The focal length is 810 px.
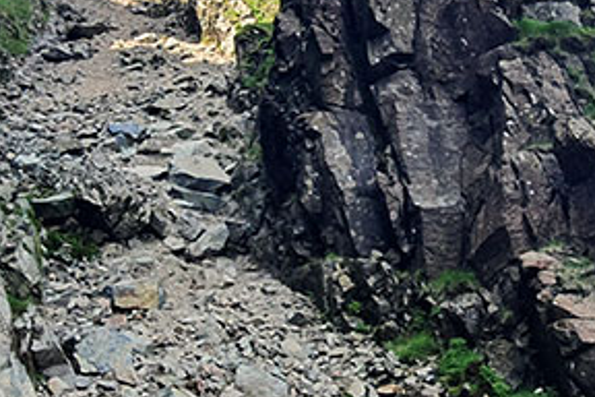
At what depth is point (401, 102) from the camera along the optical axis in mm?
23287

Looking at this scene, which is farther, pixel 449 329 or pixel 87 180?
pixel 87 180

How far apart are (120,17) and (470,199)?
27.5 meters

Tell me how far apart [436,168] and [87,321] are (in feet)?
33.2

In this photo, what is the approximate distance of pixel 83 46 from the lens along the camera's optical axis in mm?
37586

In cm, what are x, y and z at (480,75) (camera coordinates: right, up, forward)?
(517, 349, 2269)

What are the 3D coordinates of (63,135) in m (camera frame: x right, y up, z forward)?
(-8.07, 2.19, 27.68)

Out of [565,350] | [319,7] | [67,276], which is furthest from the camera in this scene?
[319,7]

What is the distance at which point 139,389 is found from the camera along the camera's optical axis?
17.1 meters

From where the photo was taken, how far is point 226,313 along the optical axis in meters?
21.1

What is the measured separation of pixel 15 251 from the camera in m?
19.6

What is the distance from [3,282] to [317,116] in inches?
407

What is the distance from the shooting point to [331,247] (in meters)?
23.1

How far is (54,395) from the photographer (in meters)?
16.6

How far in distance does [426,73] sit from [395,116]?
1706 millimetres

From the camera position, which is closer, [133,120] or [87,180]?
[87,180]

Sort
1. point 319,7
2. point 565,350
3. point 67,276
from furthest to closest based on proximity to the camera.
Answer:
point 319,7
point 67,276
point 565,350

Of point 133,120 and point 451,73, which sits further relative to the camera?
point 133,120

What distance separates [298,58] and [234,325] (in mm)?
9969

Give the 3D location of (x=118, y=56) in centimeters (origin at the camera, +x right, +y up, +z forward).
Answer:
(-822, 653, 3683)

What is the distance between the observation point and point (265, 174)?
26.6m

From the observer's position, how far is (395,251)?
22.2m

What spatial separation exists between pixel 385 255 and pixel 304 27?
29.1ft
